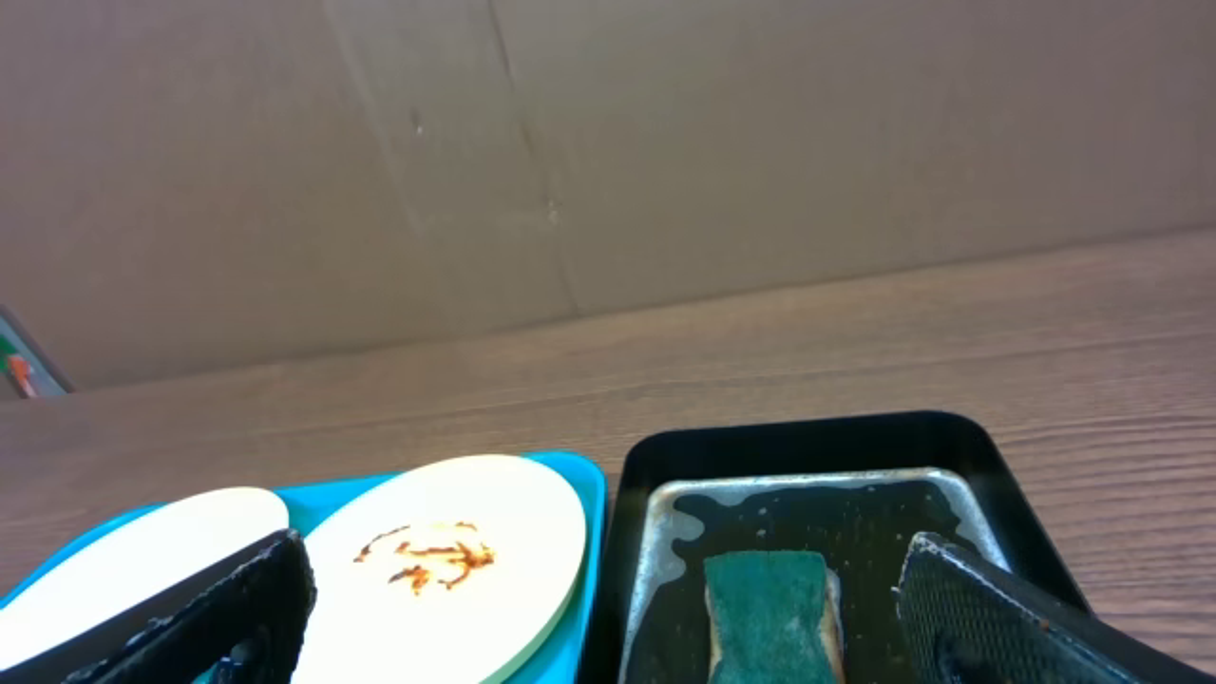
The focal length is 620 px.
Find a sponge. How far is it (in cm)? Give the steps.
Position in the image: (770, 588)
Edges: (709, 617), (836, 617)
Apparent span = 836 - 709 = 127 px
True span ~ 5.3 cm
Distance from the camera = focal length * true span / apparent span = 620 * 5.3 / 127 = 25.9 cm
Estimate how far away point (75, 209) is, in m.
0.679
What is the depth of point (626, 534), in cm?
33.4
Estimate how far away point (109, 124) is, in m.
0.621
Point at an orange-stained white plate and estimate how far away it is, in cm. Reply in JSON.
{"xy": [403, 629], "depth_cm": 32.3}
